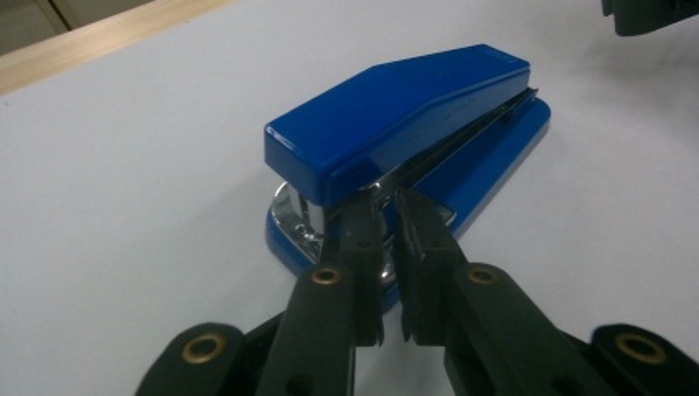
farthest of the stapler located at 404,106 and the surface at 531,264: The surface at 531,264
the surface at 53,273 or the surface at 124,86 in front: The surface at 53,273
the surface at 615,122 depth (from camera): 17 centimeters
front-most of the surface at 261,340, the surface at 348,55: The surface at 261,340
